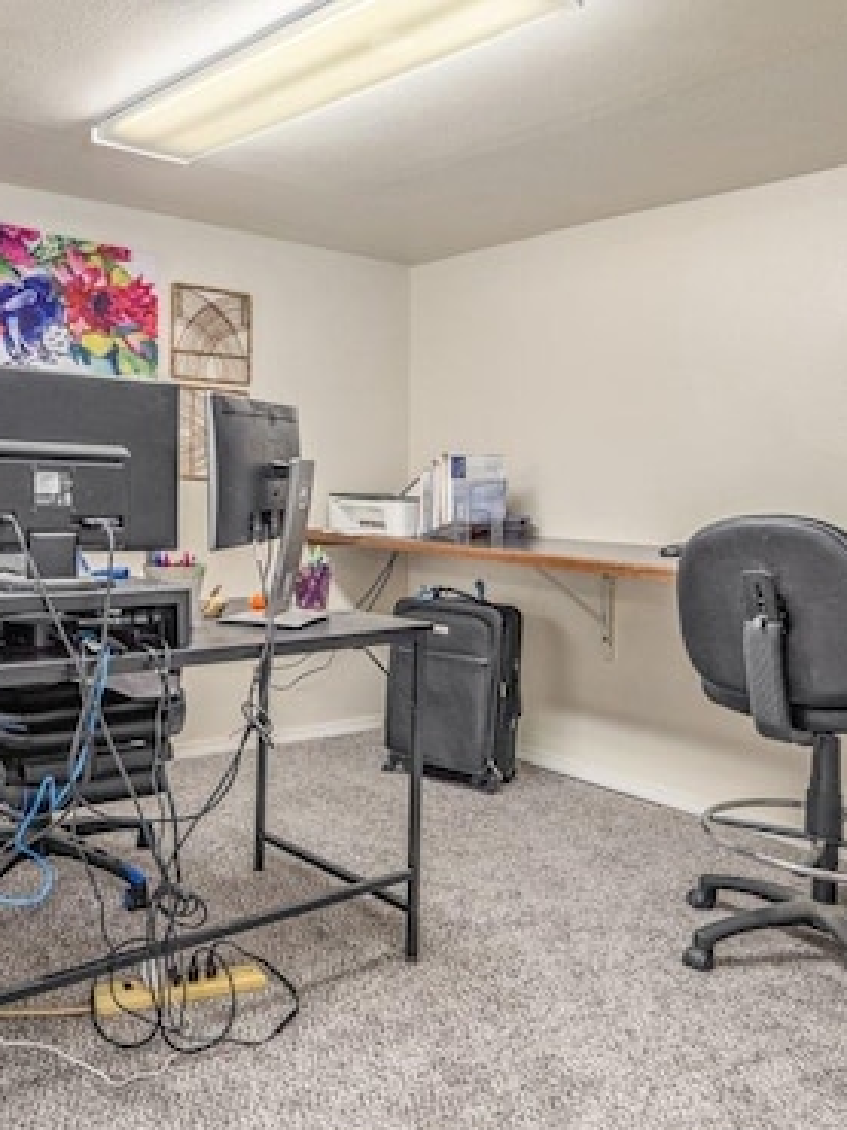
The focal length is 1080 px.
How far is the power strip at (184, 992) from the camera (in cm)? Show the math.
Edge pixels: (92, 1000), (269, 979)
Real size ≈ 39.3 cm
Apparent size = √((269 − 92)² + (1000 − 979)²) = 178 px
Distance = focal length × real size ÷ apparent size = 1080 × 39.3 ÷ 178 = 238.4 cm
